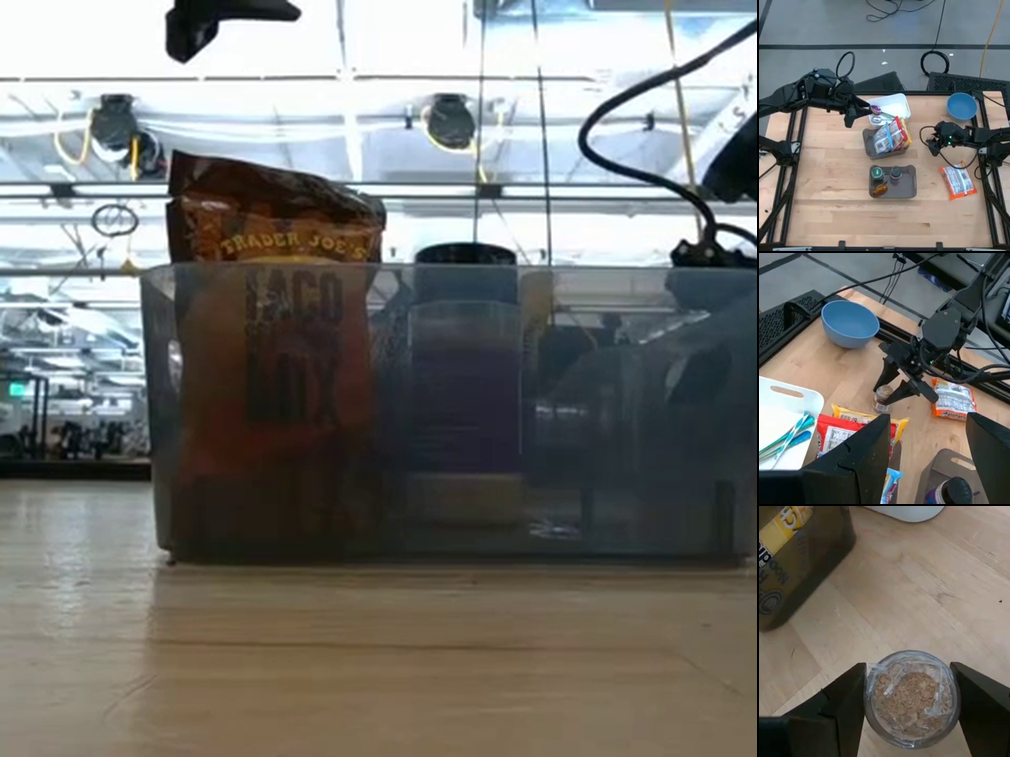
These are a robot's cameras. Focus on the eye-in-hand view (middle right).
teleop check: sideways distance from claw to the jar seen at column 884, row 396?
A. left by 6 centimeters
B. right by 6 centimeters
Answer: A. left by 6 centimeters
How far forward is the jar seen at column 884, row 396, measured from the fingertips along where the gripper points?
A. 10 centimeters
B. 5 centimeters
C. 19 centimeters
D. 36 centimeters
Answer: D. 36 centimeters
